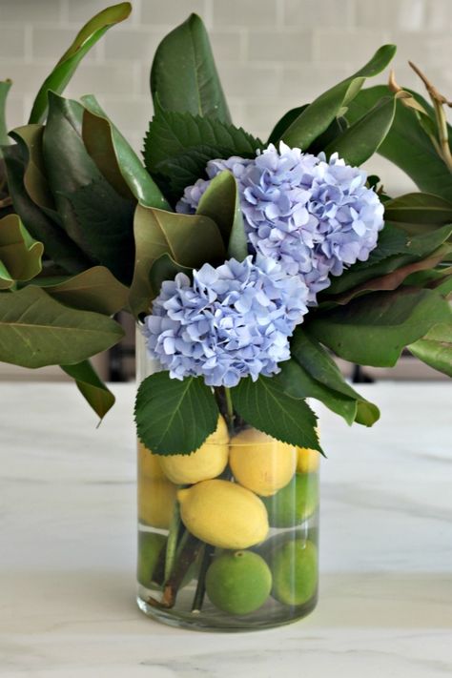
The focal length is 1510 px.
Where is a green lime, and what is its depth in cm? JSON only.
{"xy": [295, 572], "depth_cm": 128.7}
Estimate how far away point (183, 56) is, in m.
1.31
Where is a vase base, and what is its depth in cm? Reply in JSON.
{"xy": [226, 620], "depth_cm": 126.1}
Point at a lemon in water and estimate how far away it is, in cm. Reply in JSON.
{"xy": [223, 514], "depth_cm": 123.1}
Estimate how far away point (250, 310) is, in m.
1.14
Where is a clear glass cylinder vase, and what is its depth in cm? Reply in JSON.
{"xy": [226, 528], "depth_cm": 123.7}
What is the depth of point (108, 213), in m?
1.21
